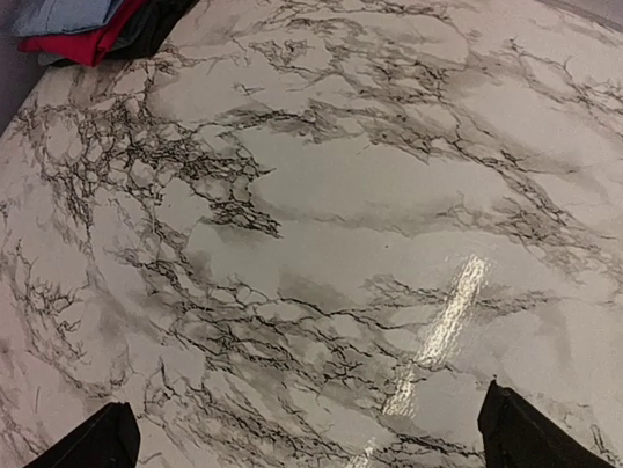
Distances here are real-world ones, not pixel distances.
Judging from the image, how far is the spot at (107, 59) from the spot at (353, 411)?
519 millimeters.

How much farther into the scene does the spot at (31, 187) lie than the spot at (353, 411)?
183 millimeters.

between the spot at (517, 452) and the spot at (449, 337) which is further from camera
The spot at (449, 337).

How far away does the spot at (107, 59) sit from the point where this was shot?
463 millimeters.

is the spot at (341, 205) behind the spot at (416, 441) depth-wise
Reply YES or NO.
YES.

